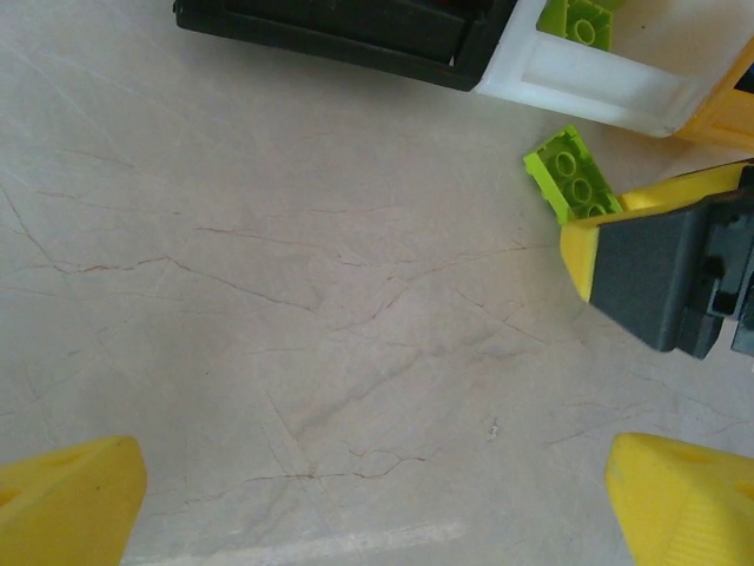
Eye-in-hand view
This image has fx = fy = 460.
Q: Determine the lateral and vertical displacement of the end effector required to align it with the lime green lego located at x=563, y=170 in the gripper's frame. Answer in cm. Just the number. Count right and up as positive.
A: 10.0, 2.1
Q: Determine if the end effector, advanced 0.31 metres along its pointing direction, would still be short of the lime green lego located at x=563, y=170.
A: no
